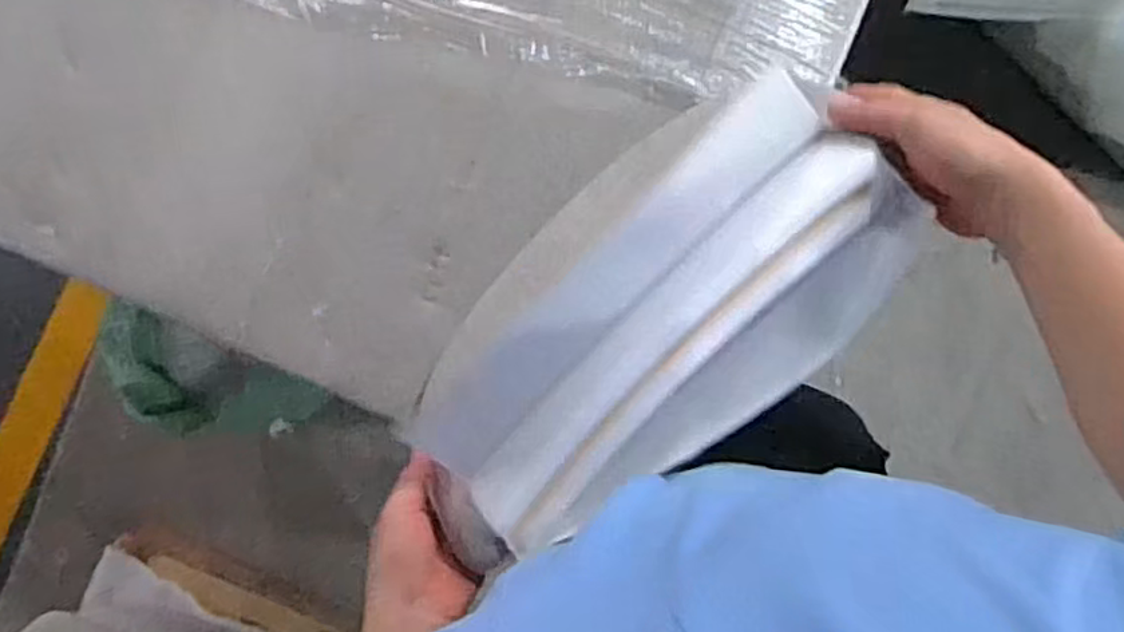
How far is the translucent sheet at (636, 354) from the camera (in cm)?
58.3
